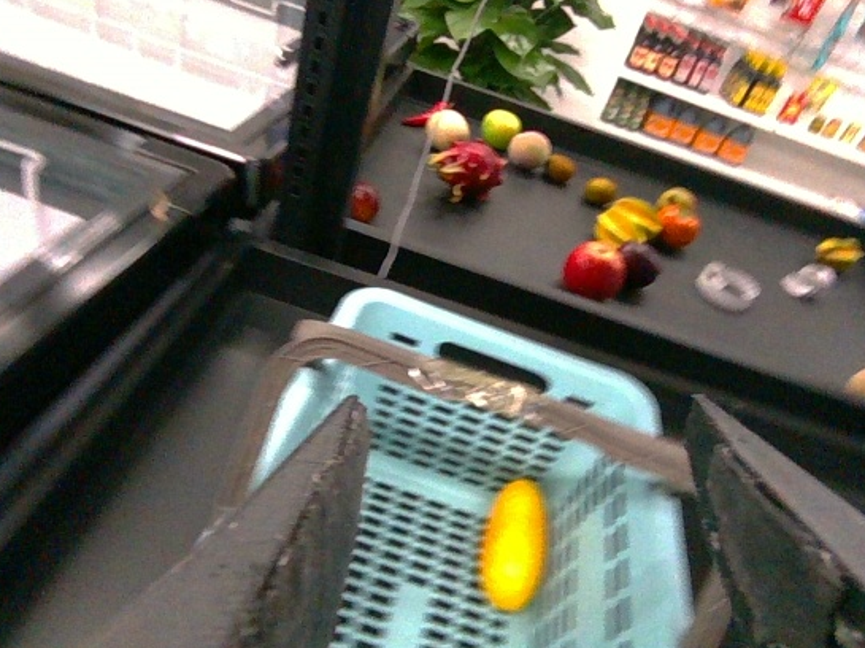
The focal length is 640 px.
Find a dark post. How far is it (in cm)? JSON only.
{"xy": [334, 64], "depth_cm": 67.3}
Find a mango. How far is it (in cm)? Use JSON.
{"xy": [515, 545], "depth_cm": 57.1}
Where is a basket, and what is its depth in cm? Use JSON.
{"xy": [413, 526], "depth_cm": 61.5}
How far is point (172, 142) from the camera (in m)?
0.755
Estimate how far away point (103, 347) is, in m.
0.569
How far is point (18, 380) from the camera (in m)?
0.465
